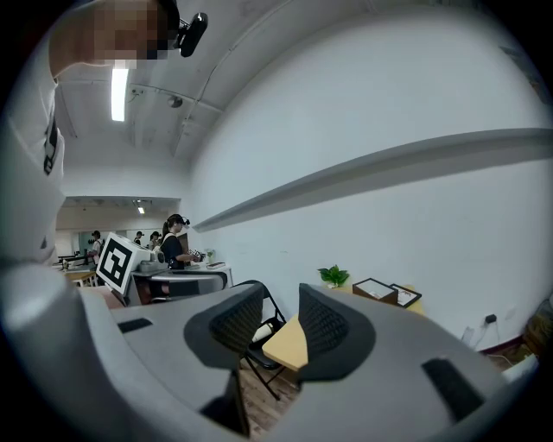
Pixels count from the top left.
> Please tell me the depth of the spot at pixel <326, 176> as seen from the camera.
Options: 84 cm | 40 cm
84 cm
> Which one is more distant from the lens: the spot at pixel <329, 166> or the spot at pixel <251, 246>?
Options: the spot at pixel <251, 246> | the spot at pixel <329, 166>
the spot at pixel <251, 246>
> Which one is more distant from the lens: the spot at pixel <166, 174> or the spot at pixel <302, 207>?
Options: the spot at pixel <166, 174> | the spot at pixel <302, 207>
the spot at pixel <166, 174>
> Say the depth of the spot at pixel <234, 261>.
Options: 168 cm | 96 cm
168 cm
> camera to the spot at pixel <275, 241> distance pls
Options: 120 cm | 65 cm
120 cm
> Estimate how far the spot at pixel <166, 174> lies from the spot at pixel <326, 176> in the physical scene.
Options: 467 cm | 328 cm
328 cm
